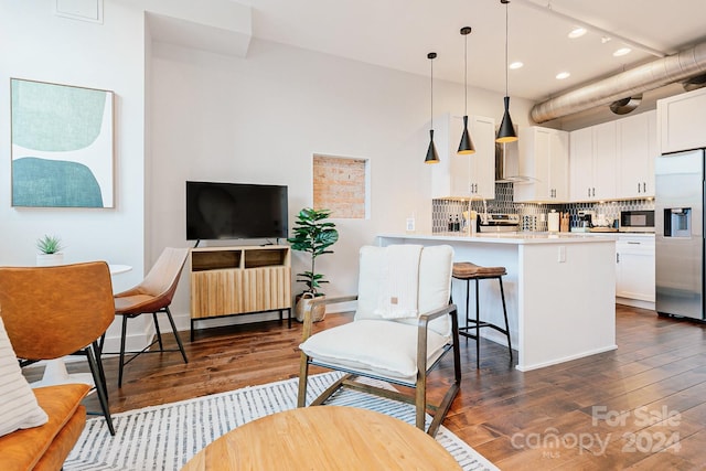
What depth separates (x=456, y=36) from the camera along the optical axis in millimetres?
4145

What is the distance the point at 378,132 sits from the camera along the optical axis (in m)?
4.93

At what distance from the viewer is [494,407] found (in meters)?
2.14

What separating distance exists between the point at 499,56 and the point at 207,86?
142 inches

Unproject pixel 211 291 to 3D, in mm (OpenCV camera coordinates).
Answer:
(-1423, 565, 3586)

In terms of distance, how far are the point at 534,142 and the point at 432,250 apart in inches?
174

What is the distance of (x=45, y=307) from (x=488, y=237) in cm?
295

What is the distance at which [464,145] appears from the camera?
3.99 metres

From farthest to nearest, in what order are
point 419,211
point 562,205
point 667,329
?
point 562,205, point 419,211, point 667,329

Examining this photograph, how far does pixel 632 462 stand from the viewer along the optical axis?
64.4 inches

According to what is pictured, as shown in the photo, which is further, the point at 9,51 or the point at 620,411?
the point at 9,51

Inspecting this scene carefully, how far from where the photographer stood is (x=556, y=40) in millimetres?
4184

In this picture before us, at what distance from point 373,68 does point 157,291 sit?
3.86 m

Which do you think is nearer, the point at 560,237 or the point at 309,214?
the point at 560,237

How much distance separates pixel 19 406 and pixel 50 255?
1.56 metres

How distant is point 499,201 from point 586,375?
3858 mm

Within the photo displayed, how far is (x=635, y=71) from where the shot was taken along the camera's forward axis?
14.8 feet

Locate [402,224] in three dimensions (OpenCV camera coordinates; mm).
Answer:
(705, -159, 5133)

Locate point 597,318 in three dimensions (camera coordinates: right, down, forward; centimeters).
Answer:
(210, 71, 307)

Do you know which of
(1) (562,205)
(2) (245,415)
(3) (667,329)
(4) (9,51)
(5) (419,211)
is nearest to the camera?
(2) (245,415)

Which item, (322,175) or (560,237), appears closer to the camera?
(560,237)

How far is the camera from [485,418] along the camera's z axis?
6.63ft

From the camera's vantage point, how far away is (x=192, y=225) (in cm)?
367
